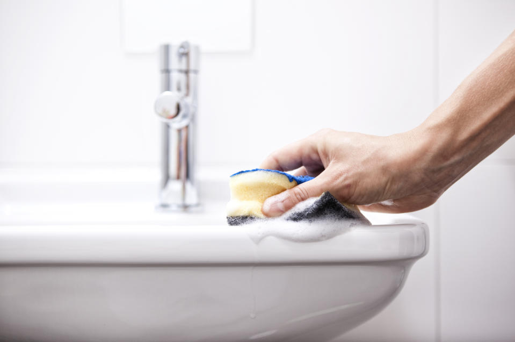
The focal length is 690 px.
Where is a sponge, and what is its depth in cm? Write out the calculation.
Position in the image: (275, 185)
Opposite edges: (231, 191), (369, 222)
Apparent size = √((369 - 231)² + (222 - 191)²) = 141 px
Actual size ≈ 11.5 cm
Depth = focal length · actual size / apparent size = 690 · 11.5 / 141 = 56.3 cm
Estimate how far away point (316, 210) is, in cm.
53.2
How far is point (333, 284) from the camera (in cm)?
52.7
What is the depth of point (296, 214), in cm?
53.7
